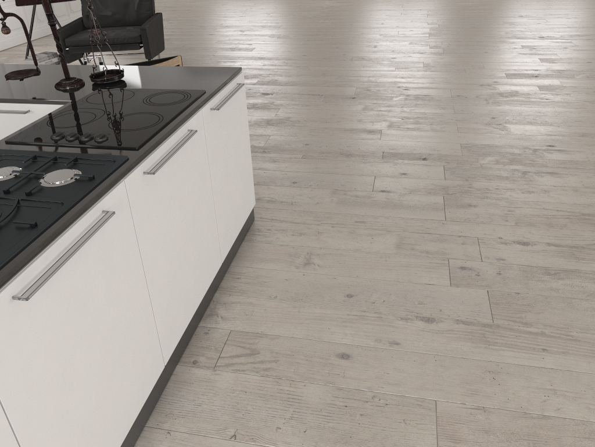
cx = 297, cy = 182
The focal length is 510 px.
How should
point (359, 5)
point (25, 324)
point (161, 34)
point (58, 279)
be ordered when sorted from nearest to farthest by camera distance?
point (25, 324) < point (58, 279) < point (161, 34) < point (359, 5)

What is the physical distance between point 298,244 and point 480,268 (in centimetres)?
91

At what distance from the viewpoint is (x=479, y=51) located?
246 inches

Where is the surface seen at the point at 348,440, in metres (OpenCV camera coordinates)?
(0.17, 0.85, 1.69)

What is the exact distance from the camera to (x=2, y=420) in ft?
3.61

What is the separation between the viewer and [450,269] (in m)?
2.48

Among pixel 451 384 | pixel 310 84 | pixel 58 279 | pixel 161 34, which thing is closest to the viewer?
pixel 58 279

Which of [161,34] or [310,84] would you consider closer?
[310,84]

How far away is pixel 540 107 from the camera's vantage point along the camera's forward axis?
4430 millimetres

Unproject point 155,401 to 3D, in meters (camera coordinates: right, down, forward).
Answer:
(-0.51, 0.78, 1.84)

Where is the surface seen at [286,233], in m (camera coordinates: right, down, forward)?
(-0.06, 0.28, 2.83)

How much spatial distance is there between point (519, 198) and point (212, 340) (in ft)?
6.54

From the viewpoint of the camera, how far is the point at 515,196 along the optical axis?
308 centimetres

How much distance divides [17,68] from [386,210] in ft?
7.09

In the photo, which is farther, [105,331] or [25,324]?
[105,331]

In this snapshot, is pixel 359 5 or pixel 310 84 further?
pixel 359 5

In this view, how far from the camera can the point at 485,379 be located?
1.89 metres

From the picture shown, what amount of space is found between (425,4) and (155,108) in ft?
28.2

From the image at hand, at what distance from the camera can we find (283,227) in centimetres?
288

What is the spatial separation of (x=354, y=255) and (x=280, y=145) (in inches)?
60.1

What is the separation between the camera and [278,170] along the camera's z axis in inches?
139

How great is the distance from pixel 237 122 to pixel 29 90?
0.96 metres

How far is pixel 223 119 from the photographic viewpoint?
7.67ft
